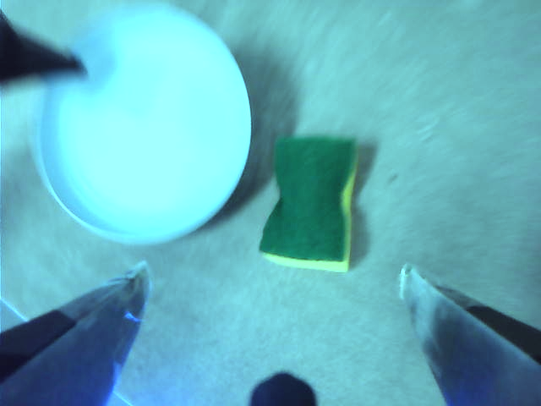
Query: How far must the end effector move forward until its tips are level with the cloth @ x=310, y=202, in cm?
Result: 15cm.
